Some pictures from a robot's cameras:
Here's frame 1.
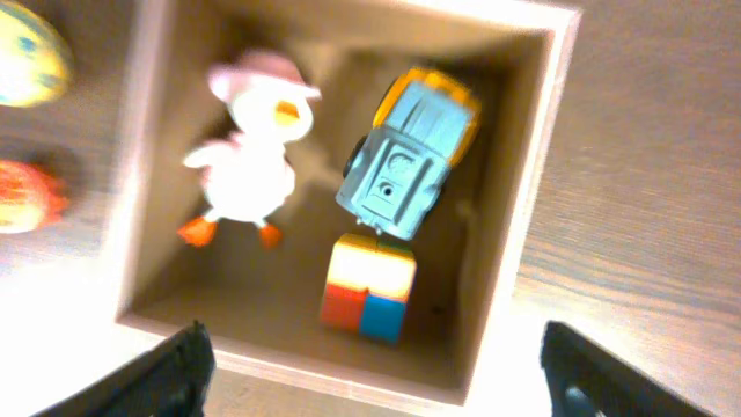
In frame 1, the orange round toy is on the left.
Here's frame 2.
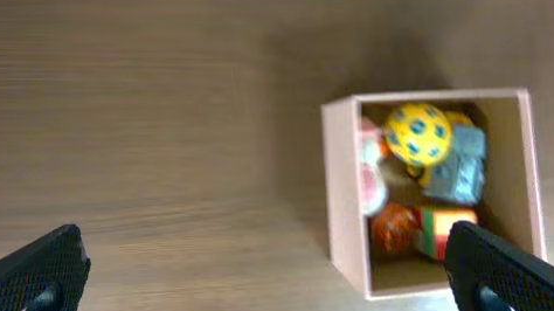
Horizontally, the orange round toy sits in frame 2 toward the right.
